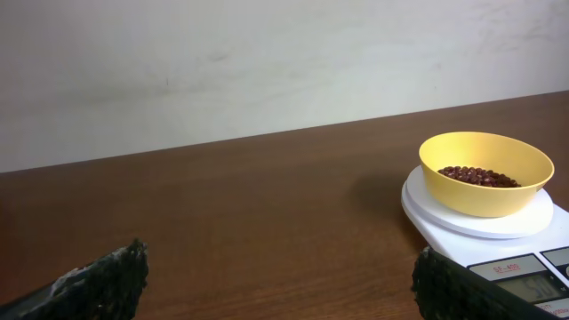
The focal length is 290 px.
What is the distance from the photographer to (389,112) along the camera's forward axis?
0.64 m

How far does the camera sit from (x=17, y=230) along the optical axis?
41.0cm

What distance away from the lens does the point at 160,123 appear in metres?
0.59

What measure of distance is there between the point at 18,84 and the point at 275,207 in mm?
525

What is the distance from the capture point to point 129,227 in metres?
0.39

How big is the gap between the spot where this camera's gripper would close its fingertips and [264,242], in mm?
257

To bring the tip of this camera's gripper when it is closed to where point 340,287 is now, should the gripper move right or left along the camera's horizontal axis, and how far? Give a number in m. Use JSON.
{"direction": "right", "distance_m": 0.055}

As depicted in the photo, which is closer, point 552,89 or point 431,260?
point 431,260

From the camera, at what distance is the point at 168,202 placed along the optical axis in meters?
0.44

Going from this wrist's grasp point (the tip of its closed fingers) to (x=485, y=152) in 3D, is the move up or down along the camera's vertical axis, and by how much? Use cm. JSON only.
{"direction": "up", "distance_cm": 4.4}

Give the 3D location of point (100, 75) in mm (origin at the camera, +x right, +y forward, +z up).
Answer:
(-341, 531, 159)

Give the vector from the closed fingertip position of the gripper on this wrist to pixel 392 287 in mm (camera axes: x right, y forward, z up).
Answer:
(104, 179, -88)

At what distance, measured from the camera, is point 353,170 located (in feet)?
1.52

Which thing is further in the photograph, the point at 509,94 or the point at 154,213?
the point at 509,94

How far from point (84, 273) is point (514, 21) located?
787 mm

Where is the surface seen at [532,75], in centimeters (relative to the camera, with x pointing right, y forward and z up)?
(55.5, 64.0, 19.2)

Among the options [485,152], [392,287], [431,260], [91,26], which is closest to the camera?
[431,260]

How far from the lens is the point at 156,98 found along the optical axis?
0.56 m

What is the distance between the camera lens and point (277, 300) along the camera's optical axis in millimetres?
275

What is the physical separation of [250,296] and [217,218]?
13.7 cm

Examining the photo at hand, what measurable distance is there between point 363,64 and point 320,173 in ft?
0.87

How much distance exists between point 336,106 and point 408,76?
163 millimetres

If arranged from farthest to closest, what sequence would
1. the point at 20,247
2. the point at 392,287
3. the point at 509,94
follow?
the point at 509,94 > the point at 20,247 > the point at 392,287

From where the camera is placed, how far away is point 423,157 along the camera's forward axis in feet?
1.08

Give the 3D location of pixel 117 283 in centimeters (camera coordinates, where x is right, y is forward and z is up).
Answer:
(-4.6, 7.9, -3.4)

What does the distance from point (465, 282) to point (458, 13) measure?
65.0 cm
